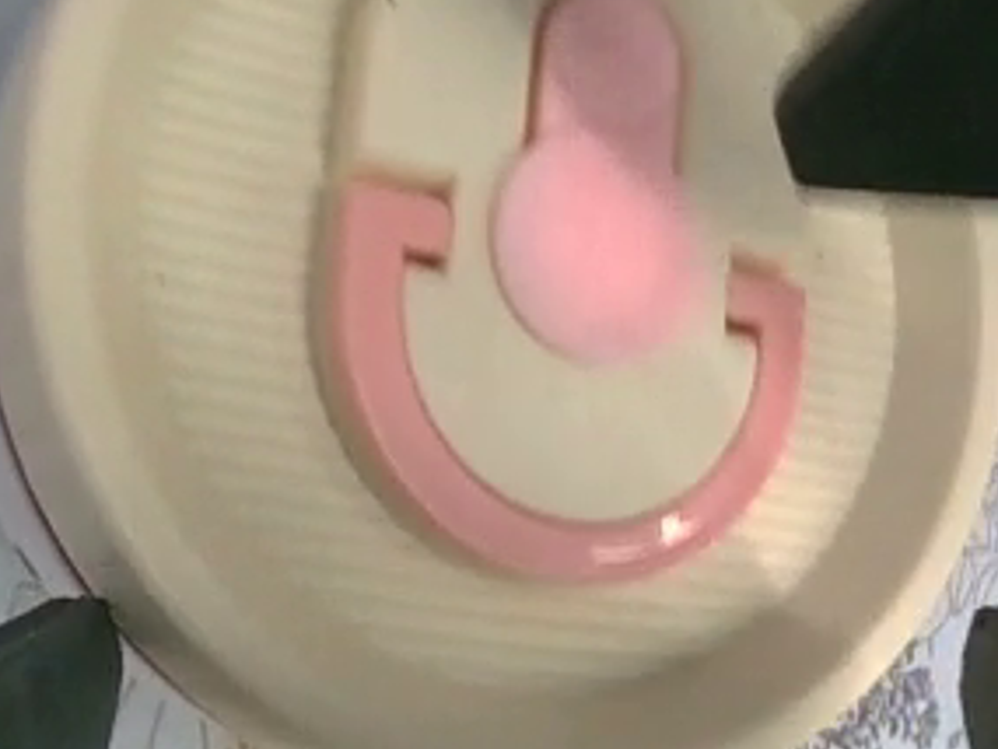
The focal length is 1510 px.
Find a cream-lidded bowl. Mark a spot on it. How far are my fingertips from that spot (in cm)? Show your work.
Where the fingertips would meet: pixel (542, 634), depth ≈ 14.9 cm
Cream-lidded bowl: pixel (509, 495), depth ≈ 15.0 cm
Ahead = object depth - fingertip depth = 15.0 - 14.9 = 0.1 cm
Right of the fingertips ≈ -0.3 cm
Down from the fingertips ≈ -1.4 cm
Total distance = √(ahead² + right² + down²) = √(0.1² + (-0.3)² + (-1.4)²) = 1.4 cm
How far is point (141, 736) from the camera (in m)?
0.19
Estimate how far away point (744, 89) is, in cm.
16.8
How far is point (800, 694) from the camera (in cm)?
16.4
